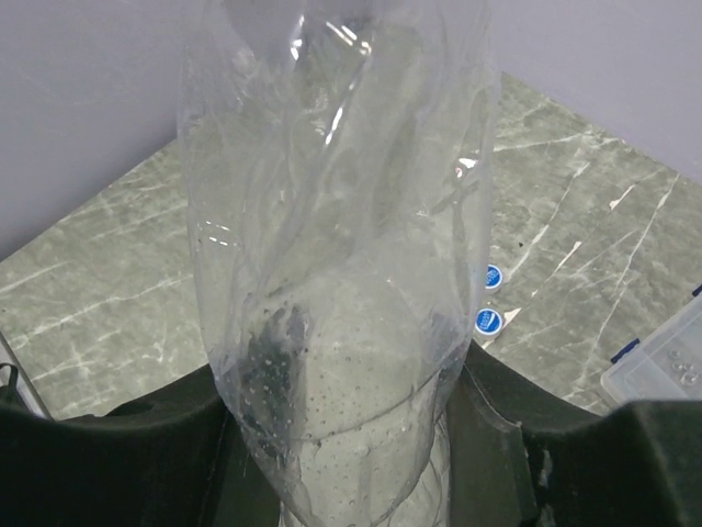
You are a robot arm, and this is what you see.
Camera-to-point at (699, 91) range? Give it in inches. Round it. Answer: The point at (699, 91) appears at a camera distance of 19 inches.
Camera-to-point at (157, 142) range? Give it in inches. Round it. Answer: The point at (157, 142) appears at a camera distance of 28 inches.
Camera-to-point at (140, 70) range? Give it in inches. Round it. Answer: The point at (140, 70) appears at a camera distance of 25 inches.
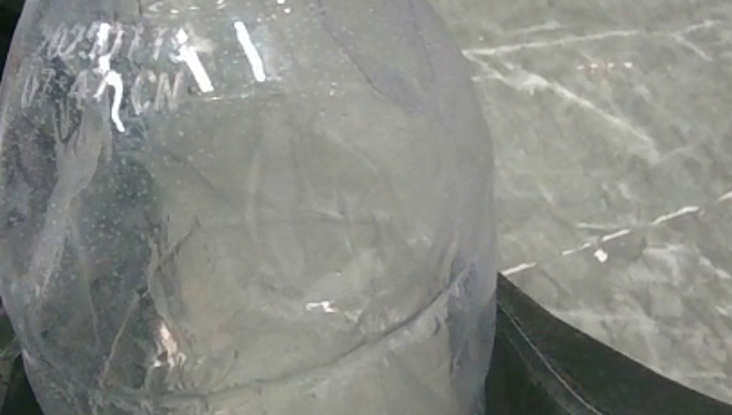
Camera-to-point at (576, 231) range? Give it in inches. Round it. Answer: The point at (576, 231) appears at a camera distance of 19 inches.
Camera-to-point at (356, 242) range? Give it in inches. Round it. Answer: The point at (356, 242) appears at a camera distance of 3 inches.
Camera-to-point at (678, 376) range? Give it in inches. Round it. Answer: The point at (678, 376) appears at a camera distance of 17 inches.
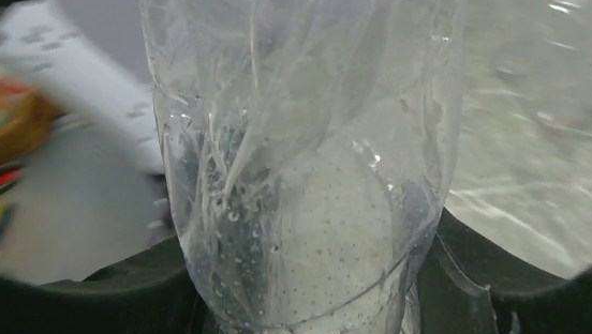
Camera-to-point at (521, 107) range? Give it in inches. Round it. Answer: The point at (521, 107) appears at a camera distance of 22 inches.
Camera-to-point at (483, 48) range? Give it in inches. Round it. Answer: The point at (483, 48) appears at a camera distance of 24 inches.
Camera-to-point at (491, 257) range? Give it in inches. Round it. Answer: The point at (491, 257) appears at a camera distance of 3 inches.
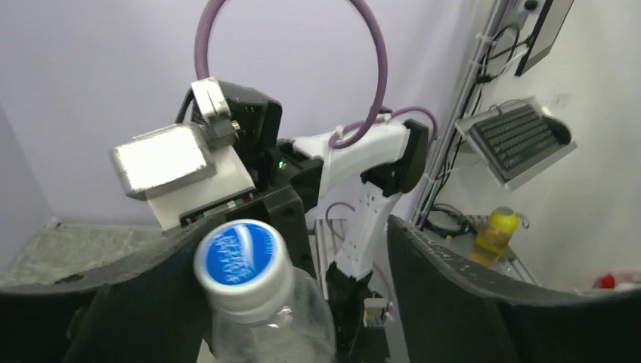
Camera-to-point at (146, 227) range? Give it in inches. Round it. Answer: The point at (146, 227) appears at a camera distance of 34 inches.
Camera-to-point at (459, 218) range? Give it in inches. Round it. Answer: The point at (459, 218) appears at a camera distance of 41 inches.
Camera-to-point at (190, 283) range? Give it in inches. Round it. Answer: The point at (190, 283) appears at a camera distance of 4 inches.
